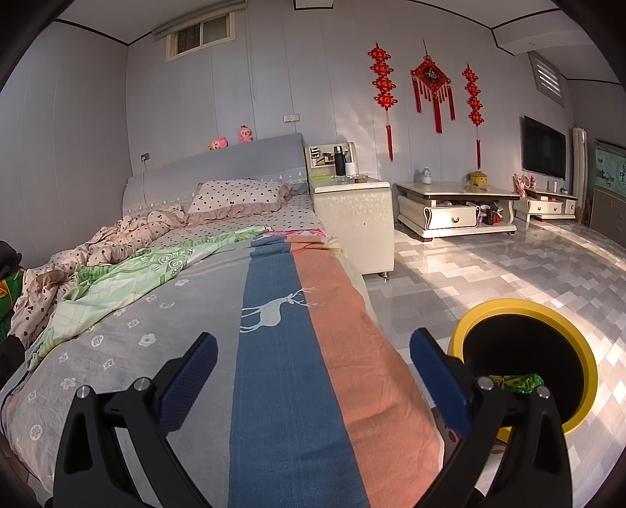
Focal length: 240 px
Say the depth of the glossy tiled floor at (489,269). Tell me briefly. Around 1.41 m.
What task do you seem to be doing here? I seem to be tidying the bedroom, perhaps by putting rubbish in the bin or straightening the bedding, though the photo alone doesn't settle which.
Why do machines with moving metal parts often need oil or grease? Lubricant reduces friction between the parts, which cuts down on wear and heat.
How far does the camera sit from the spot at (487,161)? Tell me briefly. Roughly 2.26 m.
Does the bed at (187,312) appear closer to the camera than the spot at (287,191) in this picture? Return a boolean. true
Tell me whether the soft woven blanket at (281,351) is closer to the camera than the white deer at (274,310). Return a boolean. true
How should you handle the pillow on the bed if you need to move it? Grip a good fold of its fabric firmly and lift it slowly, so it neither slips nor drags the bedding along.
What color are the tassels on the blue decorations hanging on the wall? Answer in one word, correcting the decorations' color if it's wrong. Red
